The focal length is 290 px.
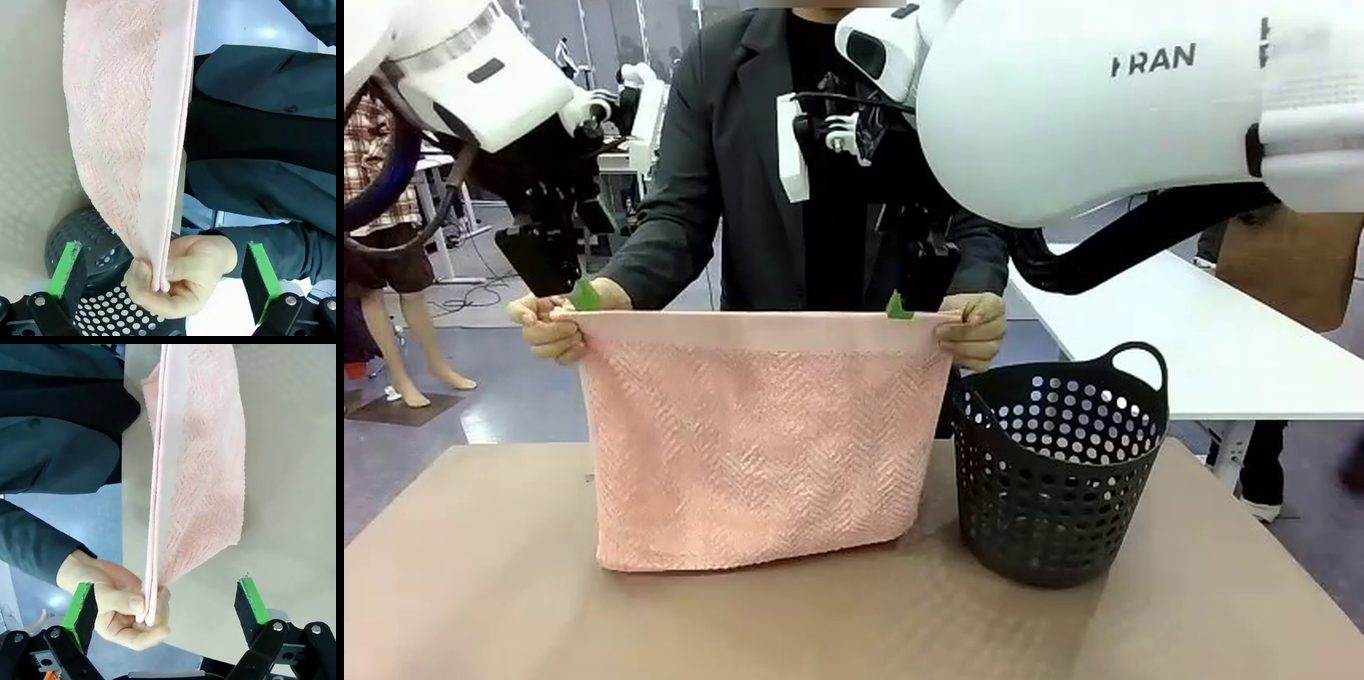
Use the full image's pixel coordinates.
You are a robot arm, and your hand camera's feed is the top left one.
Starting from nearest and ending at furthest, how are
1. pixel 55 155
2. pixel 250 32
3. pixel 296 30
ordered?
pixel 55 155 → pixel 250 32 → pixel 296 30

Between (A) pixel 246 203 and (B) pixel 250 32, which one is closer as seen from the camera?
(A) pixel 246 203

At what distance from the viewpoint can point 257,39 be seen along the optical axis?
6.916 feet

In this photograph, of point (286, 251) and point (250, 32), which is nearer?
point (286, 251)

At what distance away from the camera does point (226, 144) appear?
57.8 cm

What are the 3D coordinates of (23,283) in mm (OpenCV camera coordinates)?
(-285, 231, 488)

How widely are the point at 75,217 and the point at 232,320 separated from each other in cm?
86.2

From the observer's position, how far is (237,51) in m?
0.584

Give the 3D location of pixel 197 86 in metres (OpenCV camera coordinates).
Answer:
(0.067, -0.187, 0.636)

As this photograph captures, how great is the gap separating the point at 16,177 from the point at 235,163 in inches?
16.61

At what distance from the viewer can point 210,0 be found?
5.760 ft

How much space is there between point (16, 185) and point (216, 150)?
0.403 meters

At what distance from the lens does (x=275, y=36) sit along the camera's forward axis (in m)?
2.258

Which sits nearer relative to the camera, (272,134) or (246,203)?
(272,134)

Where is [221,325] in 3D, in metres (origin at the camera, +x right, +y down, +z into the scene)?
(0.212, 0.608, 0.982)

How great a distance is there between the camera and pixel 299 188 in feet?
1.577

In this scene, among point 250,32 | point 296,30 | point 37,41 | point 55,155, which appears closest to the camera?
point 37,41

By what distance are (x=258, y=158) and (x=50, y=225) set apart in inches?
16.51

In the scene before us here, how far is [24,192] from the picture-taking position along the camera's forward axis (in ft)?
1.526

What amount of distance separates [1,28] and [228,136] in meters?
0.474

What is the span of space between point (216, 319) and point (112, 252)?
2.520 ft

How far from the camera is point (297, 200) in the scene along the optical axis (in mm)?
486

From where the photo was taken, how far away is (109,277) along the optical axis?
60.9cm
